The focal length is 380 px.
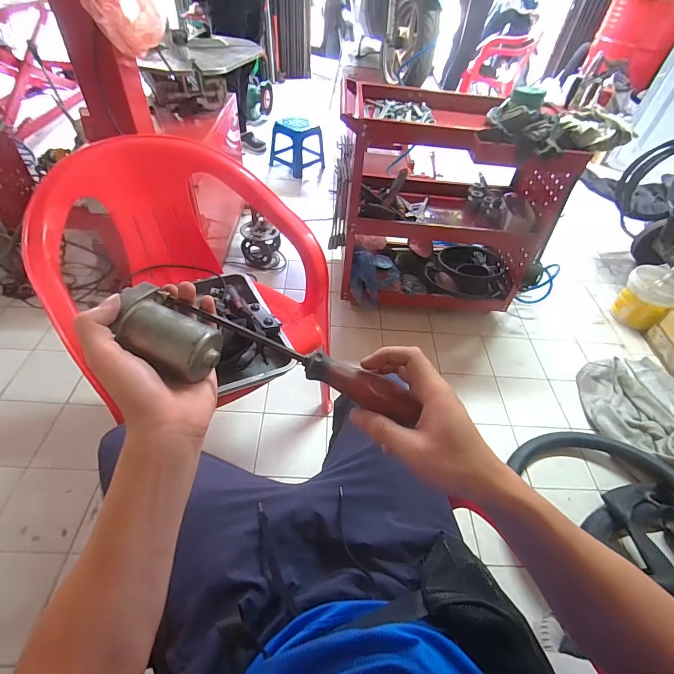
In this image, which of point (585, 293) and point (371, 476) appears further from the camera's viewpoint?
point (585, 293)

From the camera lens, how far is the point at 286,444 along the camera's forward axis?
42.97 inches

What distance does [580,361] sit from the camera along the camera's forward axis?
4.541 ft

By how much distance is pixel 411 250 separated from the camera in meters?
1.581

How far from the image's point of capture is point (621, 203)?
5.387 feet

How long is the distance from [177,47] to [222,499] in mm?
1413

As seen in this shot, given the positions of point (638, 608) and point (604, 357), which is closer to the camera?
point (638, 608)

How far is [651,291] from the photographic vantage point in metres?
1.446

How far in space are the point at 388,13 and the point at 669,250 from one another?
152.6 cm

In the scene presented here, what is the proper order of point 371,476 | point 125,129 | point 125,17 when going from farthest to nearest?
point 125,129, point 125,17, point 371,476

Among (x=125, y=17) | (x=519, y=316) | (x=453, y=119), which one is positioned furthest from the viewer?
(x=519, y=316)

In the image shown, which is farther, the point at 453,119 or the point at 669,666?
the point at 453,119

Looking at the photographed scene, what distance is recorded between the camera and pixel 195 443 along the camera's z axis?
302 millimetres

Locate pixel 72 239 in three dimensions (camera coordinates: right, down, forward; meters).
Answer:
(-1.071, -0.395, 1.522)

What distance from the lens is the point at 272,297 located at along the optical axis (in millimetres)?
924

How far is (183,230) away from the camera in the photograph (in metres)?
0.911

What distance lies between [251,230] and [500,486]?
1.454m

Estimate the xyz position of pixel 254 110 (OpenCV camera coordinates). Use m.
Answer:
(-0.541, -1.489, 2.471)

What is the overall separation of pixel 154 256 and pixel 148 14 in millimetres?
539

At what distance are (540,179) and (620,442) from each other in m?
0.854

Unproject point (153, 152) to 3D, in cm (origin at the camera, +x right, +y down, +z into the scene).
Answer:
(-38.5, -38.6, 78.7)

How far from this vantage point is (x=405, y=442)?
0.964 feet

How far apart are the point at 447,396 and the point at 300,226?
645 mm
